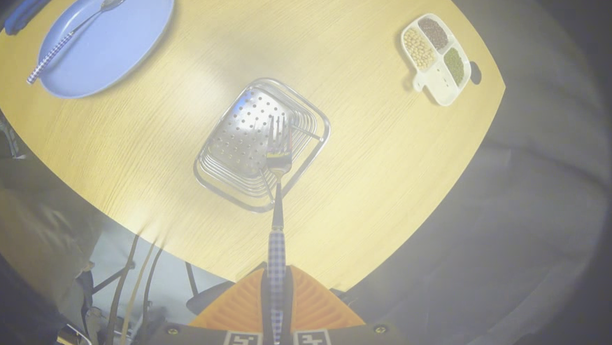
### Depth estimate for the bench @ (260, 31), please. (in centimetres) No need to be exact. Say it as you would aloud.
Twenty-one centimetres.

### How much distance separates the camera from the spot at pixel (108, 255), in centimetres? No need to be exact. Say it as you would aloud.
Sixty-eight centimetres.

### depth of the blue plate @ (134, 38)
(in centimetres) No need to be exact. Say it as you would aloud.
Sixteen centimetres.

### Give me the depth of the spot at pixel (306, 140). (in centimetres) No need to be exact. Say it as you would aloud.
Twenty-seven centimetres.

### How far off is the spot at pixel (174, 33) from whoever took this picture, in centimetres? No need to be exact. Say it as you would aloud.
Eighteen centimetres.

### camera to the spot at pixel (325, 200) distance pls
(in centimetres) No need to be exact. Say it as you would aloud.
Thirty-two centimetres.

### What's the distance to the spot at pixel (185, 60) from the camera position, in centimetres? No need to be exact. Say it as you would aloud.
Twenty centimetres.

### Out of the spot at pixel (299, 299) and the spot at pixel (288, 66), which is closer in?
The spot at pixel (299, 299).

